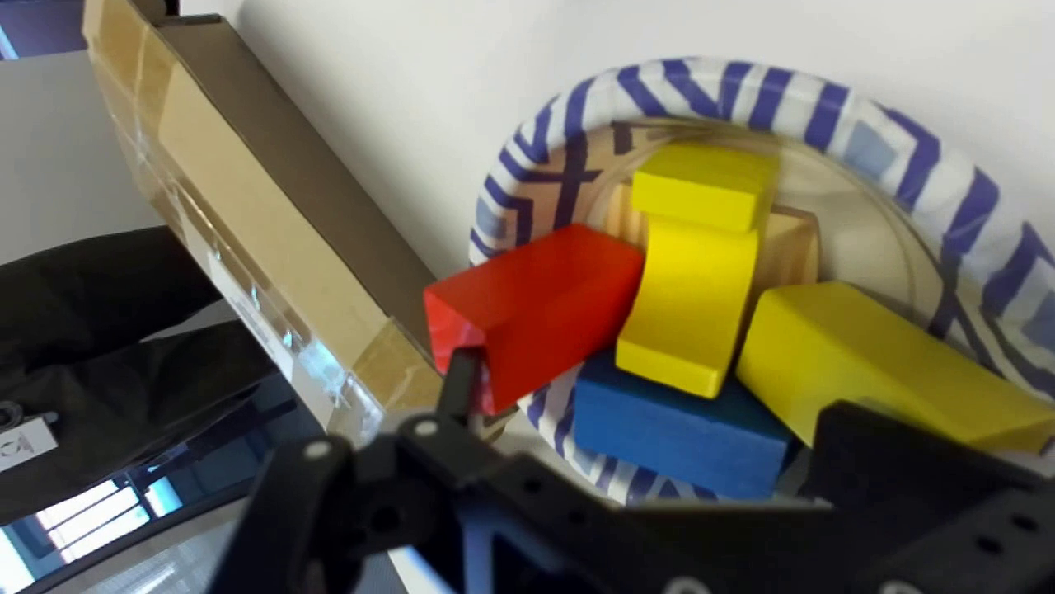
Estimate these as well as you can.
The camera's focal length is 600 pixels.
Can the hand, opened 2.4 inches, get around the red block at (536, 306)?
yes
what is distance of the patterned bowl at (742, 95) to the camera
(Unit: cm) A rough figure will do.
It's 12 centimetres away.
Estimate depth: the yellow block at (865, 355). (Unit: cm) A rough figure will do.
The yellow block at (865, 355) sits about 14 centimetres away.
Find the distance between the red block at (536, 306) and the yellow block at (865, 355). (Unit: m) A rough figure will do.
The distance is about 0.08 metres.
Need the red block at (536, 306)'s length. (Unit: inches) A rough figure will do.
3 inches end to end.
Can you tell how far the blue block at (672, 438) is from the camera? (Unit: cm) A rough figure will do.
17 centimetres from the camera.
